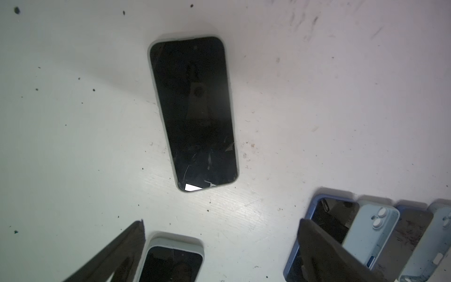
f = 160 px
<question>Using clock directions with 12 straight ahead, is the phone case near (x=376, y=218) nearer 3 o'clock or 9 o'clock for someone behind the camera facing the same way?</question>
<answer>3 o'clock</answer>
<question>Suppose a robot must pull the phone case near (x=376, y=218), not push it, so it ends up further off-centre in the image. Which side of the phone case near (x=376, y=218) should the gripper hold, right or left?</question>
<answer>right</answer>
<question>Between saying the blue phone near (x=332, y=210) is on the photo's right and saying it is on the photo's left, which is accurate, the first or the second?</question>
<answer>the first</answer>
